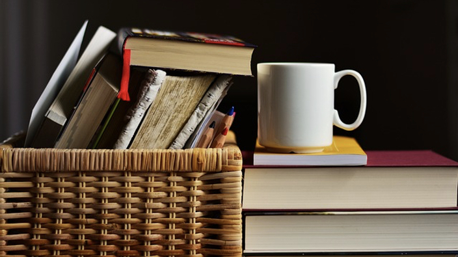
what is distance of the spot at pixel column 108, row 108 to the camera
96.4 centimeters.
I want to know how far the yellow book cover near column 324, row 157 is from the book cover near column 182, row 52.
20.6 centimeters.
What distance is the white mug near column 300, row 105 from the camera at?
99.4 centimeters.
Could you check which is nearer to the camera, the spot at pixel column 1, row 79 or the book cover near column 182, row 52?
The book cover near column 182, row 52.
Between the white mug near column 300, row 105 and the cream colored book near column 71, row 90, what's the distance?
27.9 centimeters.
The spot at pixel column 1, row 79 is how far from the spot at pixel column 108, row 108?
41.6 centimeters.
